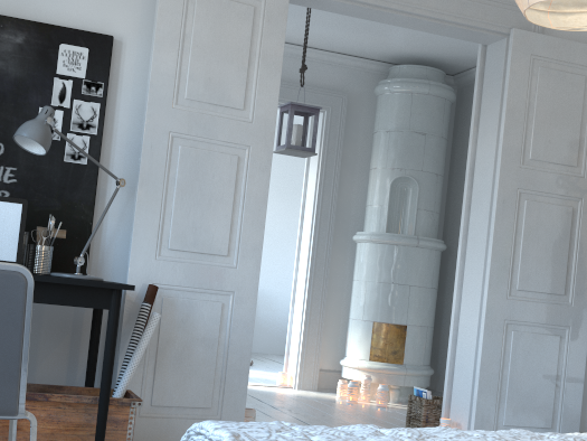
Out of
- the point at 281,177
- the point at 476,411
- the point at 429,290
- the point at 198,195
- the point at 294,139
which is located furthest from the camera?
the point at 281,177

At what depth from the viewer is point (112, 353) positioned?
4.02 metres

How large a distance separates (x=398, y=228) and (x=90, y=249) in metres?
3.78

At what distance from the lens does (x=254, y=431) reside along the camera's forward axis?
4.65 feet

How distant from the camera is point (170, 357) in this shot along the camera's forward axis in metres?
4.69

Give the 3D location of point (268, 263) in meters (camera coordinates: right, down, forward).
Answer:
(-0.30, 0.54, 12.30)

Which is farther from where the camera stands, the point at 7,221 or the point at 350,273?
the point at 350,273

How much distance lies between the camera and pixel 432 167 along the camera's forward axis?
8.02 m

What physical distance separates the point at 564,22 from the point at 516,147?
2.67 metres

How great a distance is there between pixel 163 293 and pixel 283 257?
7692mm

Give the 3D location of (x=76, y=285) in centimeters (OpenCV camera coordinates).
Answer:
(-87, 26, 400)

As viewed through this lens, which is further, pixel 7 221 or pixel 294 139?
pixel 294 139

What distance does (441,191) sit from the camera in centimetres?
814

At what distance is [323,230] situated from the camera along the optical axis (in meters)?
8.26

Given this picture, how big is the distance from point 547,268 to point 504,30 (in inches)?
51.9

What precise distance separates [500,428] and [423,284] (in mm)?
2680

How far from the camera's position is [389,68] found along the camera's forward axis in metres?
8.30

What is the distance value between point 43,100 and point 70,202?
48 cm

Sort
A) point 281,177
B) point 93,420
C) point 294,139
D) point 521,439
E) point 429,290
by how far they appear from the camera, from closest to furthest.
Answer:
point 521,439 < point 93,420 < point 294,139 < point 429,290 < point 281,177

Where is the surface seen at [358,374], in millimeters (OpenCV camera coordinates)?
(519, 1230, 7872)

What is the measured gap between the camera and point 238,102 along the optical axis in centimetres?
487

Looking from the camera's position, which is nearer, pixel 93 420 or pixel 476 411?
pixel 93 420

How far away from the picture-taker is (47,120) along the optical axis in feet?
13.8
